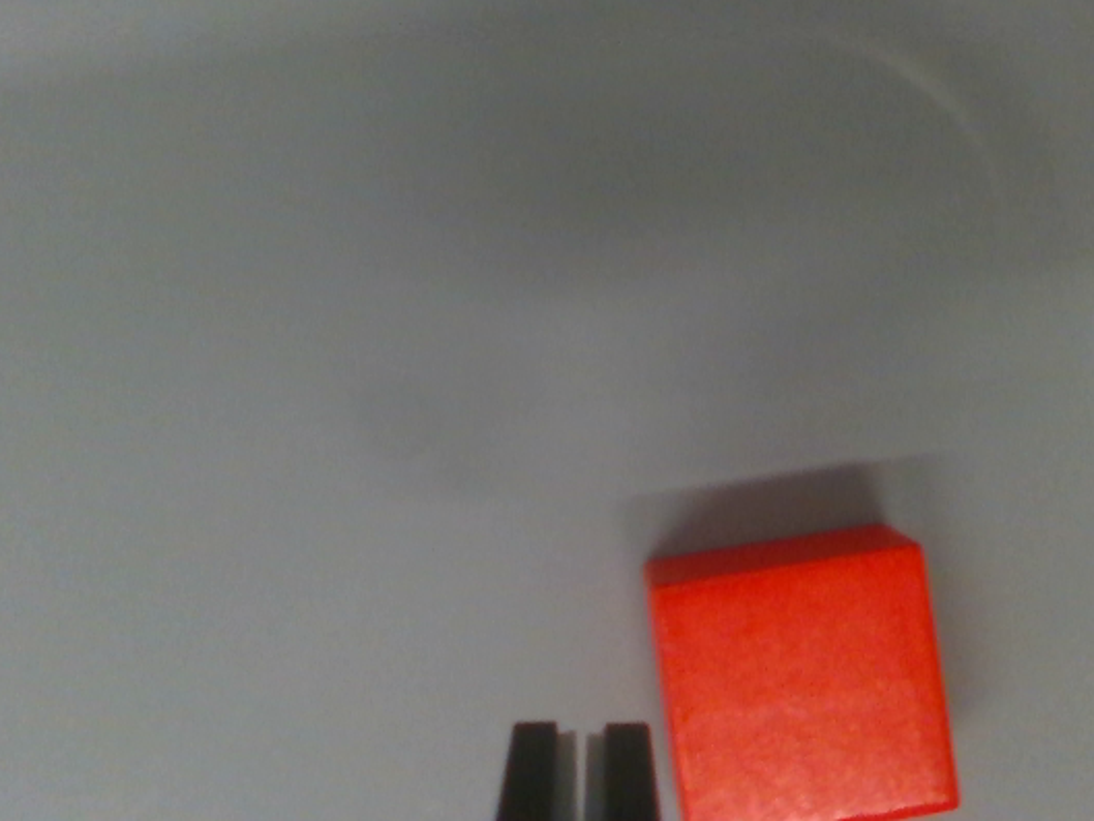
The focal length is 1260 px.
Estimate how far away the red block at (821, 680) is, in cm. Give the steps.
True size ≈ 4.4 cm
Edges: (665, 703), (939, 664)
Apparent size = √((939 - 665)² + (703 - 664)²) = 277 px
Depth = focal length · true size / apparent size = 1260 · 4.4 / 277 = 20.0 cm
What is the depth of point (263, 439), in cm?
21.8
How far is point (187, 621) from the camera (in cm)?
21.8
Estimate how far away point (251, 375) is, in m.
0.218
